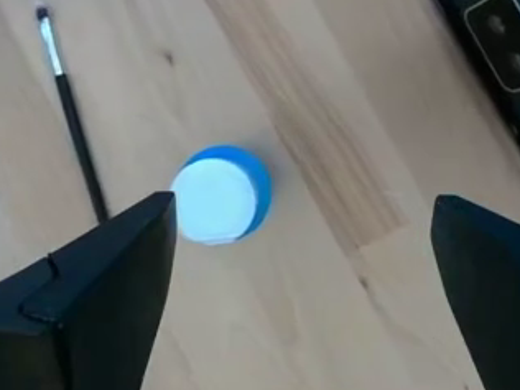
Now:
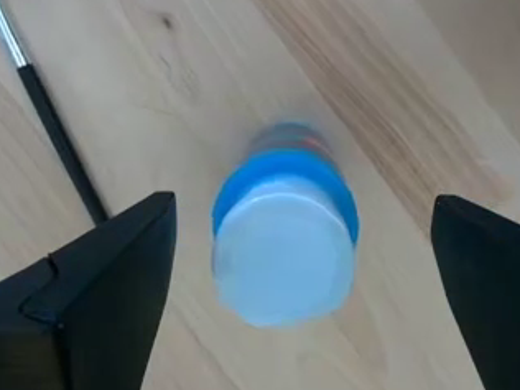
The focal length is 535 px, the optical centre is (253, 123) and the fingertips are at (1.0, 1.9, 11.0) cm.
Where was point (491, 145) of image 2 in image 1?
[395, 181]
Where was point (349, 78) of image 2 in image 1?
[296, 116]
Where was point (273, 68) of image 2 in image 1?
[241, 102]
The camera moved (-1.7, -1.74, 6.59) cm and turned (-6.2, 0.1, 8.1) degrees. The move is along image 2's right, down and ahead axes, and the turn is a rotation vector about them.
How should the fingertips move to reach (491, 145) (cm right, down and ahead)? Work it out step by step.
Same point in image 1: (395, 181)
Lens distortion: small
With the camera's turn undone = (395, 181) rotated by (6.2, -0.1, -8.1) degrees = (396, 103)
Parallax in x = 396 − 491 = -95 px
Pixels from centre = 396 − 253 = 143 px
Depth = (focal length × move right − pixels from centre × move ahead) ÷ parallax = (535 × (-1.7) − 143 × 6.59) ÷ (-95) = (-909.5 − 942.37) ÷ (-95) = -1851.87 ÷ (-95) = 19.5 cm
Right of the camera = (x − centre x) × depth ÷ focal length = (491 − 253) × 19.5 ÷ 535 = 8.7 cm
Down from the camera = (y − centre y) × depth ÷ focal length = (145 − 123) × 19.5 ÷ 535 = 0.8 cm
Offset = (right, down, depth) − fingertips = (8.7, 0.8, 19.5) − (1.0, 1.9, 11.0) = (7.7, -1.1, 8.5) cm
Is that point where the fingertips would close? no
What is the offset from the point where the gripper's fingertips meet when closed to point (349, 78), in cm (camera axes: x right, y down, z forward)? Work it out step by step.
Same point in image 1: (296, 116)
Lens distortion: small
With the camera's turn undone = (296, 116) rotated by (6.2, -0.1, -8.1) degrees = (290, 52)
Parallax in x = 290 − 349 = -59 px
Pixels from centre = 290 − 253 = 37 px
Depth = (focal length × move right − pixels from centre × move ahead) ÷ parallax = (535 × (-1.7) − 37 × 6.59) ÷ (-59) = (-909.5 − 243.83) ÷ (-59) = -1153.33 ÷ (-59) = 19.5 cm
Right of the camera = (x − centre x) × depth ÷ focal length = (349 − 253) × 19.5 ÷ 535 = 3.5 cm
Down from the camera = (y − centre y) × depth ÷ focal length = (78 − 123) × 19.5 ÷ 535 = -1.6 cm
Offset = (right, down, depth) − fingertips = (3.5, -1.6, 19.5) − (1.0, 1.9, 11.0) = (2.5, -3.5, 8.5) cm
Is that point where the fingertips would close? no
